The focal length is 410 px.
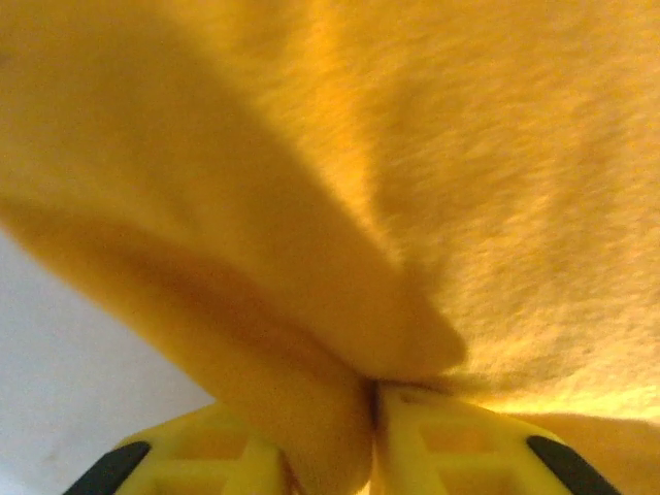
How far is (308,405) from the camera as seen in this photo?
2.92 inches

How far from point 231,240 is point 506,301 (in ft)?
0.17

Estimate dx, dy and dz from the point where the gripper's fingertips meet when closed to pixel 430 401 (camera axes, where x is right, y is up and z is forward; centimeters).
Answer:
(1.7, 0.6, -1.7)

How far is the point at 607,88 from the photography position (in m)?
0.06

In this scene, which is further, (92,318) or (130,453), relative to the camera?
(92,318)

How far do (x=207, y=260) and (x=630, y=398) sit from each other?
86 millimetres

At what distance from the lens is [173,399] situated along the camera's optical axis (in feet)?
0.29

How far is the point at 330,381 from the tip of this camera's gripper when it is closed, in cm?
1.6

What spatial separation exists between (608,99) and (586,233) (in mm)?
22

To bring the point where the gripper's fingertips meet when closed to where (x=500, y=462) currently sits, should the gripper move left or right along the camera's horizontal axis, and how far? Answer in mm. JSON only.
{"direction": "right", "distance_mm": 23}

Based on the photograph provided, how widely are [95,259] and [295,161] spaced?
4.3 cm

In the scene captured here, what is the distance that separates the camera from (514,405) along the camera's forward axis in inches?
3.26

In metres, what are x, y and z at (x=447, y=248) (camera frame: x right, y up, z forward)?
(0.020, 0.000, 0.070)

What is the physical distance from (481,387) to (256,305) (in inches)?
1.87

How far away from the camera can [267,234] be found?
72 millimetres

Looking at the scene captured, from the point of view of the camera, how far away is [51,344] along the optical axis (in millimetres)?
83

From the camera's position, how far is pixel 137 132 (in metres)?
0.07

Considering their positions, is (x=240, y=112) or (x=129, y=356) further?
(x=129, y=356)

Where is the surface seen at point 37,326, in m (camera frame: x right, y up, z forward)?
(-0.060, -0.016, 0.082)

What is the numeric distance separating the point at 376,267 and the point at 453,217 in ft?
0.05

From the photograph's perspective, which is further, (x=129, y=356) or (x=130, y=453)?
(x=129, y=356)

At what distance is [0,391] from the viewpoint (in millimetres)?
85

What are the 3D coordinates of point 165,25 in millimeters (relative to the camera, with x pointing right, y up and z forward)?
(-25, 34, 61)

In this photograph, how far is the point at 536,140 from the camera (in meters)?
0.06
